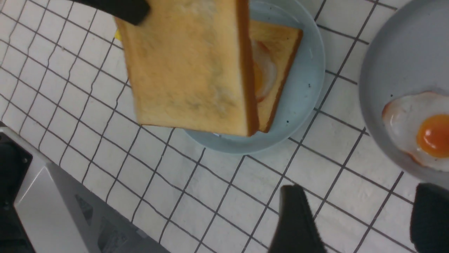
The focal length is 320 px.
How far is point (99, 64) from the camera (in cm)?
44.4
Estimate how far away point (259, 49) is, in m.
0.331
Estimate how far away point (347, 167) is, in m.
0.320
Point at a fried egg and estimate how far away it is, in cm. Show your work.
Pixel: (415, 114)
Opposite edges: (415, 95), (415, 162)
Span in pixels = 162 − 95 = 67 px
Actual span ≈ 6.2 cm
Distance = focal length × actual span / span in pixels = 320 × 6.2 / 67 = 29.6 cm
